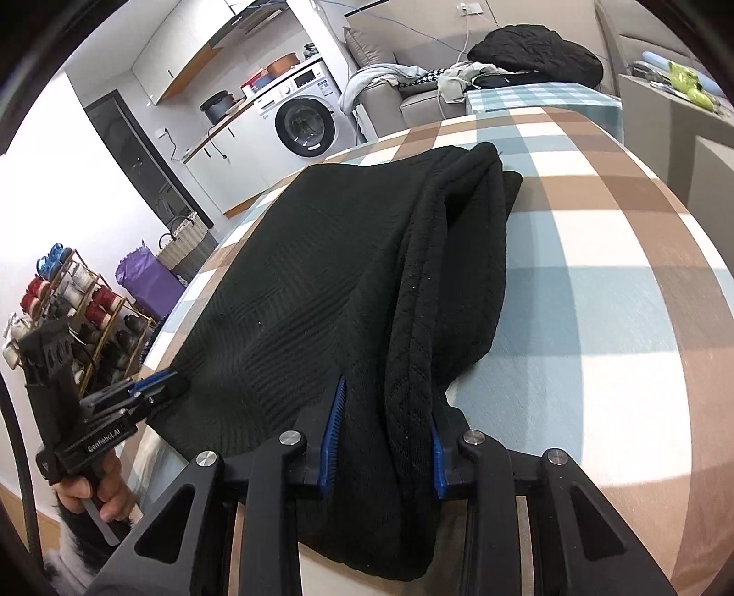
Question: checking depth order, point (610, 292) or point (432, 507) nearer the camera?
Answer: point (432, 507)

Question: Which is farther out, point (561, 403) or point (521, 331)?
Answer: point (521, 331)

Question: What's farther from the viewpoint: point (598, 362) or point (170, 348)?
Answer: point (170, 348)

